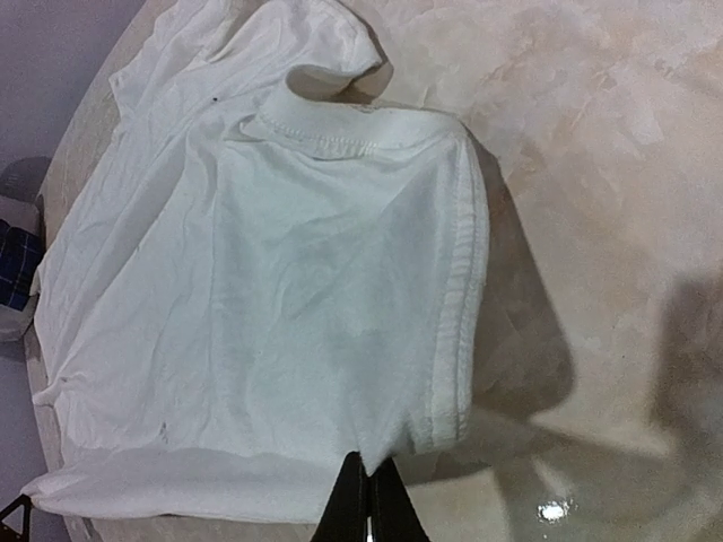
Q1. Report the depth value at the point at (x=375, y=452). Report lengths in centimetres. No need to be exact.
A1. 9 centimetres

Q2. Tell me the distance from the viewpoint to the point at (x=164, y=395). Report lengths in centimetres. No need to be exact.
A2. 25 centimetres

Q3. What's the depth to the point at (x=408, y=90)? Report lengths in centimetres. No need to be exact.
A3. 17 centimetres

Q4. the point at (x=334, y=374) vs the point at (x=209, y=102), which is further away
A4. the point at (x=209, y=102)

Q5. nearer the camera? the point at (x=316, y=452) or the point at (x=504, y=401)
A5. the point at (x=504, y=401)

Q6. How far off is the point at (x=504, y=401) from the point at (x=408, y=90)? Report lengths in centimetres. No need to be exact.
A6. 15 centimetres

